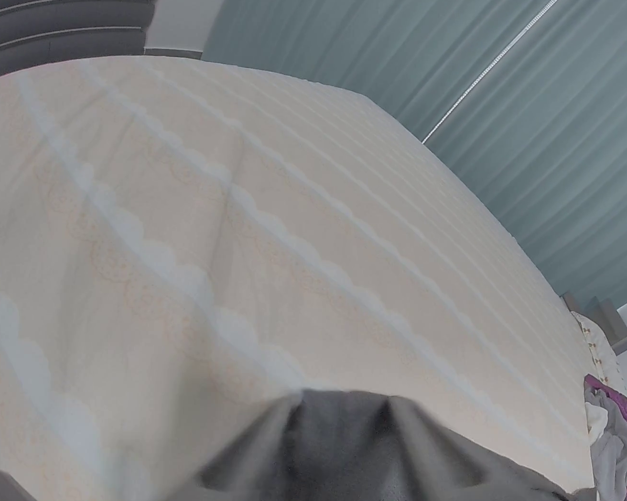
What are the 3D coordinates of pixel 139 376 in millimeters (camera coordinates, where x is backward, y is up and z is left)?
(-79, -46, 69)

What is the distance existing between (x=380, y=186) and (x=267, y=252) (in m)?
0.222

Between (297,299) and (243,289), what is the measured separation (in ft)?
0.102

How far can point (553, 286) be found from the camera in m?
1.098

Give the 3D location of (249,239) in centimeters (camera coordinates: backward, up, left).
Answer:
(-15.2, 0.7, 3.9)

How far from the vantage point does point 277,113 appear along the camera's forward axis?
0.319 meters

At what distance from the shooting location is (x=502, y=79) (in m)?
0.843

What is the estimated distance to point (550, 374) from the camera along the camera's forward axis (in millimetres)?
265

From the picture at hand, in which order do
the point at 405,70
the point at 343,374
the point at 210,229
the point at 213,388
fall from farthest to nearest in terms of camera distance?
the point at 405,70 → the point at 210,229 → the point at 343,374 → the point at 213,388

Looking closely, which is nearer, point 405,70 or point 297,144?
point 297,144

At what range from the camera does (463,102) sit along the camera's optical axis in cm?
98.5

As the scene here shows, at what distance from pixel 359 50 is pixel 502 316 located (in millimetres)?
1422

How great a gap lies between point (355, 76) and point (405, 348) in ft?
4.738

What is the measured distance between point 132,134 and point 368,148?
358 mm

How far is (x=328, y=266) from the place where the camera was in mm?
171

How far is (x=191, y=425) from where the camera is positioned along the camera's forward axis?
0.250ft

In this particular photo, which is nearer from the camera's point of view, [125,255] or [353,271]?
[125,255]

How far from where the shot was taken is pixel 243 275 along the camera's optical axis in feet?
0.439

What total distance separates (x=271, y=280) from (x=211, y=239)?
1.65 inches

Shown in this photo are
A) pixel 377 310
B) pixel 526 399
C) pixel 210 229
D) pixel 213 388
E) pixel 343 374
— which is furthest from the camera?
pixel 526 399

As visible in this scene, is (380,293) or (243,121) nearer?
(380,293)

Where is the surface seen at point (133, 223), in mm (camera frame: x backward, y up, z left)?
(-120, 16, 97)

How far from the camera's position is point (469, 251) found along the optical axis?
360 millimetres
